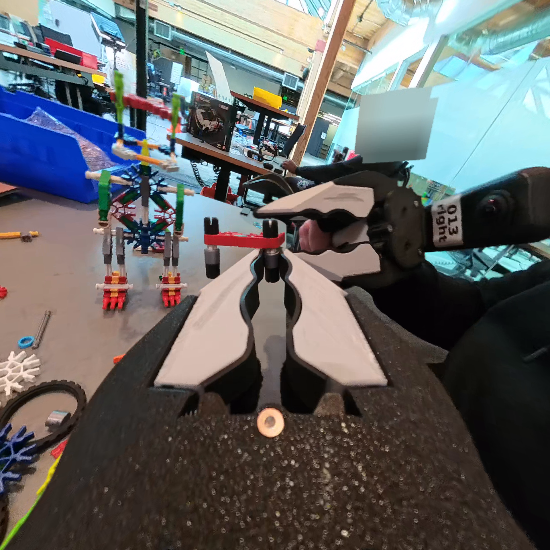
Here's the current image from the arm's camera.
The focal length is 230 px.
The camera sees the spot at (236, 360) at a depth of 0.07 meters.
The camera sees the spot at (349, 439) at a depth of 0.05 meters.
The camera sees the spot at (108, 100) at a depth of 2.46 meters.
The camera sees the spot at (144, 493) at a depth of 0.04 meters.
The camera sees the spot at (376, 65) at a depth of 4.85 meters.
